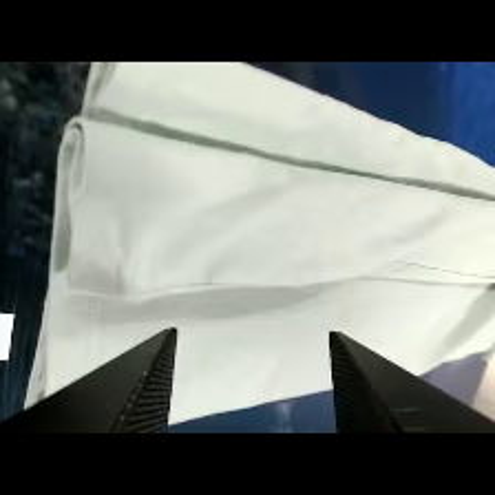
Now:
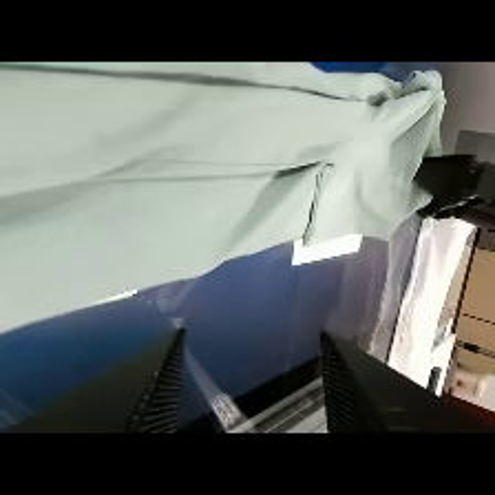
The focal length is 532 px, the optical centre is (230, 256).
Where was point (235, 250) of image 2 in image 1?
[444, 357]
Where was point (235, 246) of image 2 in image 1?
[446, 352]
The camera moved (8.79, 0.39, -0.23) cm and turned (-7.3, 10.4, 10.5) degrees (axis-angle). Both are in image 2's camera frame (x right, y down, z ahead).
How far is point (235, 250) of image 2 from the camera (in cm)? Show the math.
In image 1: (444, 357)
Lens distortion: small
Without the rotation = (444, 357) rotated by (7.3, -10.4, -10.5) degrees = (345, 255)
Shift in x = 345 - 235 = 110 px
Pixels from centre = 345 - 230 = 115 px
Depth = (focal length × move right - pixels from centre × move ahead) / shift = (532 × 8.79 - 115 × (-0.23)) / 110 = (4676.28 - (-26.45)) / 110 = 4702.73 / 110 = 42.8 cm
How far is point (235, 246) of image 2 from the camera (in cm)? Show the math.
In image 1: (446, 352)
Lens distortion: small
Without the rotation = (446, 352) rotated by (7.3, -10.4, -10.5) degrees = (346, 250)
Shift in x = 346 - 235 = 111 px
Pixels from centre = 346 - 230 = 116 px
Depth = (focal length × move right - pixels from centre × move ahead) / shift = (532 × 8.79 - 116 × (-0.23)) / 111 = (4676.28 - (-26.68)) / 111 = 4702.96 / 111 = 42.4 cm
